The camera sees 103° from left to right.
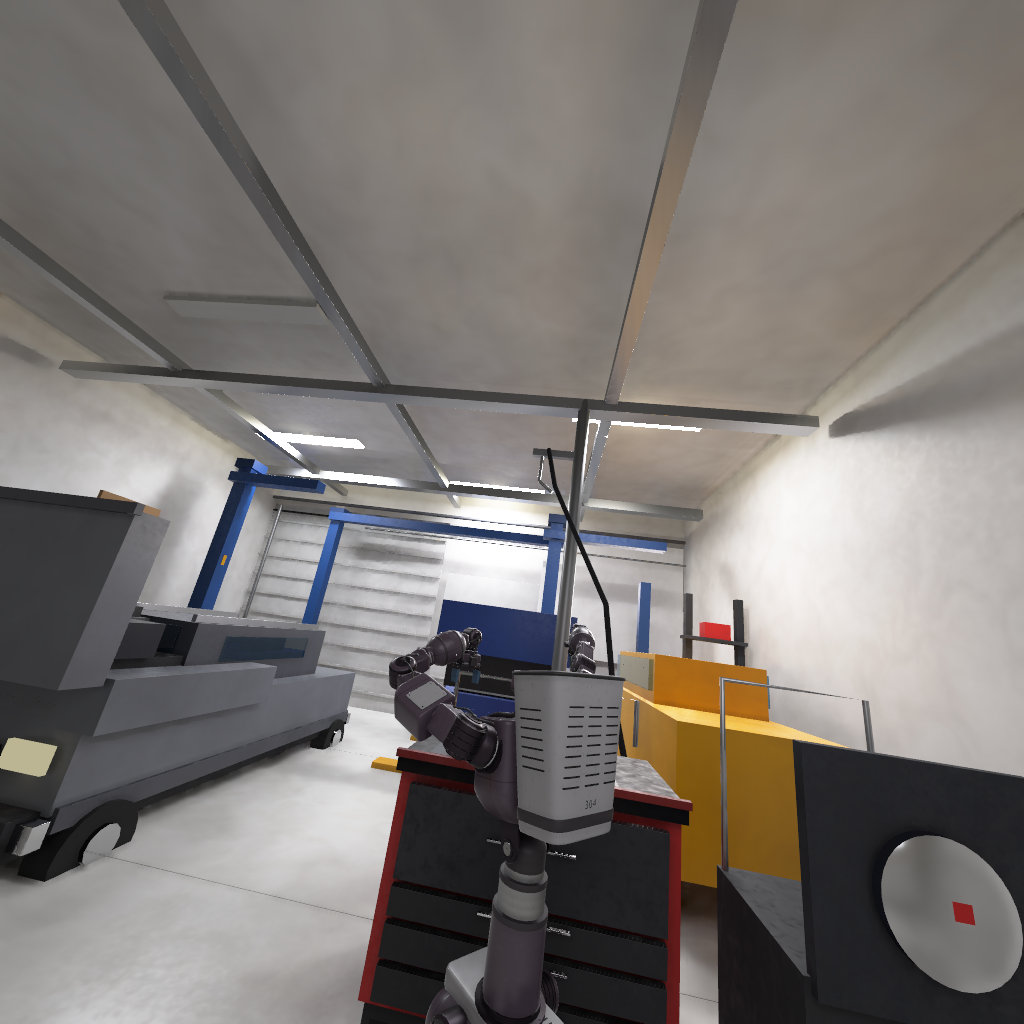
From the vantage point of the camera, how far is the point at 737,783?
258.0 centimetres

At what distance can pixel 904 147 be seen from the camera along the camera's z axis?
2.105 m

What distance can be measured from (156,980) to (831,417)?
5717mm

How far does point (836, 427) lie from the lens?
146.19 inches

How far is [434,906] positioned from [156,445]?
7.173 meters

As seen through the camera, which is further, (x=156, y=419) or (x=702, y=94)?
(x=156, y=419)

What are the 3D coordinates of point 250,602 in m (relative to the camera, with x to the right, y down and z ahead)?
(-4.989, 1.727, 7.693)

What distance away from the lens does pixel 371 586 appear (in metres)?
7.917

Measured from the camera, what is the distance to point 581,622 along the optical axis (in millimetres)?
7341

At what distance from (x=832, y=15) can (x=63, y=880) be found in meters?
5.564

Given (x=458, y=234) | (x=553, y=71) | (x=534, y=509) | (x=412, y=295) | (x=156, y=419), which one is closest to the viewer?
(x=553, y=71)

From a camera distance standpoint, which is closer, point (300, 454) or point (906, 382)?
point (906, 382)

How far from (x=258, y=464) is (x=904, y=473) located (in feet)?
25.771

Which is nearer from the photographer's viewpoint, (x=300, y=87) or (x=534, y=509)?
(x=300, y=87)

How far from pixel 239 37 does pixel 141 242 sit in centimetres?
216.6

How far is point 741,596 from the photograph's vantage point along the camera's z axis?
5202 millimetres

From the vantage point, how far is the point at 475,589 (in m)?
7.719

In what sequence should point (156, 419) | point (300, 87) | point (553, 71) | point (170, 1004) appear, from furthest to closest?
point (156, 419)
point (300, 87)
point (553, 71)
point (170, 1004)

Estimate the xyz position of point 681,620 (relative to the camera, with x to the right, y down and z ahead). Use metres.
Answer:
(3.034, 1.942, 7.218)

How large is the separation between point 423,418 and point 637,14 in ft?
13.986

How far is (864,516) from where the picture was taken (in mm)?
3254

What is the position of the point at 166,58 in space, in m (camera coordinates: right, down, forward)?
(-1.600, -2.101, 1.868)

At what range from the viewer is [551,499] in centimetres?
677.0
